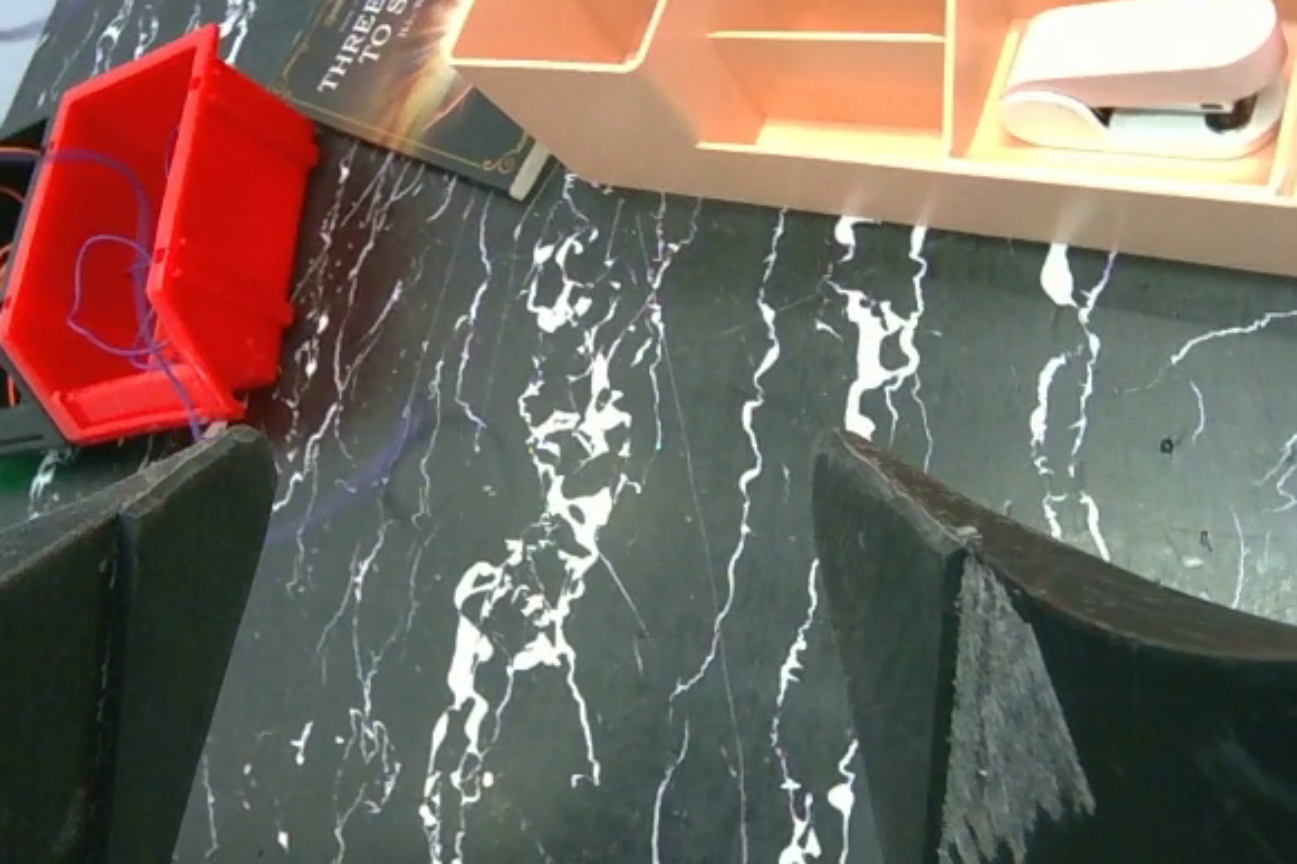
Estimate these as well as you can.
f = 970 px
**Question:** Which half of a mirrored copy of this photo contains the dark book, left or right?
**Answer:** right

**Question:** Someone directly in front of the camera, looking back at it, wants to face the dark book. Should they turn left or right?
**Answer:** right

